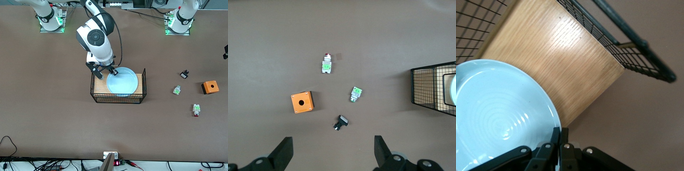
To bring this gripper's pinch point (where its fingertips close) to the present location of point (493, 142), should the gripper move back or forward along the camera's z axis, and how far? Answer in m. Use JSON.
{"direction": "forward", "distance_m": 0.030}

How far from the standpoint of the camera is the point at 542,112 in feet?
0.566

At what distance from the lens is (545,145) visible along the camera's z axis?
0.387 ft

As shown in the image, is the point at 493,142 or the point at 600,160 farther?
the point at 493,142

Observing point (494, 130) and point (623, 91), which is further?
point (623, 91)

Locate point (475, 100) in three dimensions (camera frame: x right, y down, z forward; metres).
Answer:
(-0.128, 0.018, 0.182)

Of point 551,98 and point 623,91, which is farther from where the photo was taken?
point 623,91

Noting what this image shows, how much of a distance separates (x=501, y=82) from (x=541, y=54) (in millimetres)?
61

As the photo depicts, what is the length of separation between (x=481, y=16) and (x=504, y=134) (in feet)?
0.952

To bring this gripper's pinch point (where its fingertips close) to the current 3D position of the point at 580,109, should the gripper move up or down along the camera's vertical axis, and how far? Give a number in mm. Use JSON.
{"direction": "up", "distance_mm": 30}

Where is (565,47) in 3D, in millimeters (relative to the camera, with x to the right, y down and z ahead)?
(-7, -45, 162)

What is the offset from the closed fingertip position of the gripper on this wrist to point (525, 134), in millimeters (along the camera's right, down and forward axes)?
(-49, 5, 19)

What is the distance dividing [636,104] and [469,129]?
335mm

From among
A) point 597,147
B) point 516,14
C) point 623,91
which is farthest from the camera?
point 597,147

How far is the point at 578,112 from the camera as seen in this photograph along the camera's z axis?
180 mm

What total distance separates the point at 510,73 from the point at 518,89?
0.070ft

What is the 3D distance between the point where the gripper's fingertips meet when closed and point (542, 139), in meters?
0.031

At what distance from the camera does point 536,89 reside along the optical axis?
0.168 meters

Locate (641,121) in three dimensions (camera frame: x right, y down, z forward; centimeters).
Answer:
(17.7, 8.9, 34.4)

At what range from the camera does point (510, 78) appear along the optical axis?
169 mm

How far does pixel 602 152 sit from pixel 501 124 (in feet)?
0.469

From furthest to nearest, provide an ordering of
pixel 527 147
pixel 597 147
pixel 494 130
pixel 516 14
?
pixel 597 147
pixel 494 130
pixel 516 14
pixel 527 147

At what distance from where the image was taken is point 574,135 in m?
0.374

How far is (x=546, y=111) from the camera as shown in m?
0.171

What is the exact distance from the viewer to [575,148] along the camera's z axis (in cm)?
12.2

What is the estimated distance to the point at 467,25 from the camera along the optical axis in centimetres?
32.7

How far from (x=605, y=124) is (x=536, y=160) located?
0.288 metres
